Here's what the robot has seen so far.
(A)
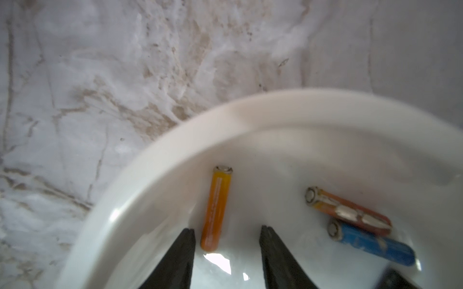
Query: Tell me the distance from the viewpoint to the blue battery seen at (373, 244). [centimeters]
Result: About 8.3 cm.
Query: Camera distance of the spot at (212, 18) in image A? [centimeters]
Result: About 8.8 cm.
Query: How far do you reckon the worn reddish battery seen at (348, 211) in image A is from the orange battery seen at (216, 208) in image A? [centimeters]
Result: About 7.0 cm.
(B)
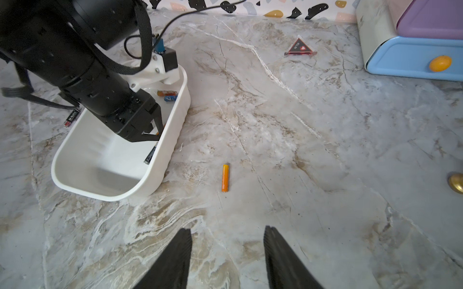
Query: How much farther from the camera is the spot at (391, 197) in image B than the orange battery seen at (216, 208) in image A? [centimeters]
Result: 15.1 cm.
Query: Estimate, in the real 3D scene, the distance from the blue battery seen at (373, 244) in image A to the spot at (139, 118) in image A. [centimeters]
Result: About 14.1 cm.
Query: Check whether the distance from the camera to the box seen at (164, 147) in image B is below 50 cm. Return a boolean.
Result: True
